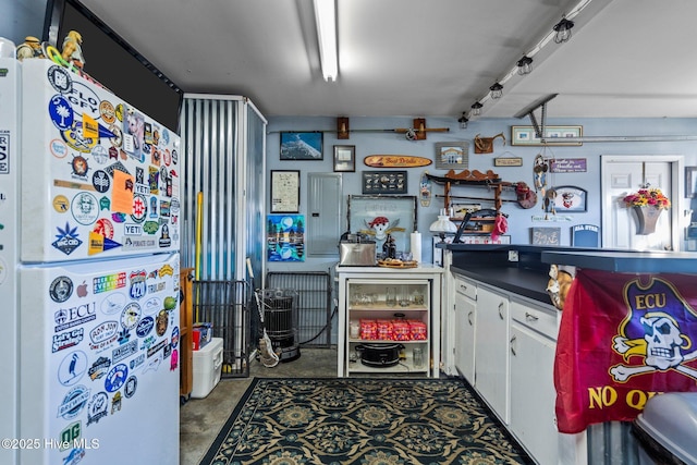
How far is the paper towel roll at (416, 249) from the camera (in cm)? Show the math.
Opposite edges: (417, 231), (417, 264)
Physical size ≈ 32.4 cm
Apparent size = 264 − 231 = 33 px
Focal length ≈ 310 px
Distance = focal length × physical size ÷ apparent size = 310 × 32.4 ÷ 33 = 304.4 cm
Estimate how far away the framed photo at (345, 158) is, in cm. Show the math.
Opposite edges: (344, 144), (344, 172)
Physical size ≈ 30.7 cm
Apparent size = 172 − 144 = 28 px
Distance = focal length × physical size ÷ apparent size = 310 × 30.7 ÷ 28 = 339.9 cm
